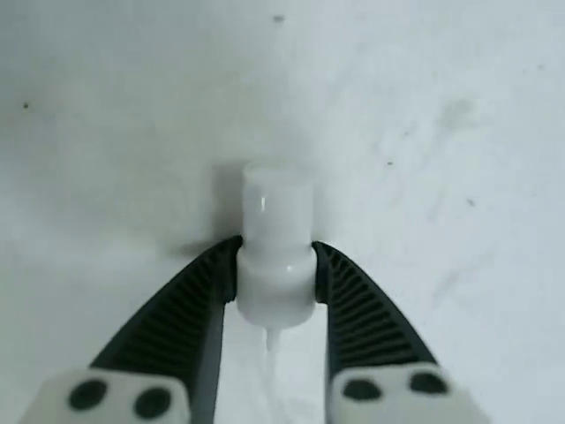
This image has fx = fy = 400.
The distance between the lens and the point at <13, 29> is 10.3 cm.
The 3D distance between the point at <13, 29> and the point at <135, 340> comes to 8.7 cm.
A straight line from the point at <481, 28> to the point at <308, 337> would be 12.1 cm long.
